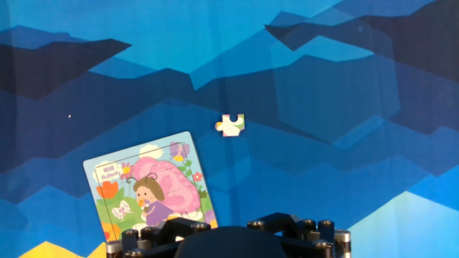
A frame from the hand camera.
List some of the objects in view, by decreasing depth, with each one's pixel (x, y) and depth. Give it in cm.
- white puzzle piece: [229, 128], 44.7 cm
- butterfly puzzle board: [153, 183], 44.3 cm

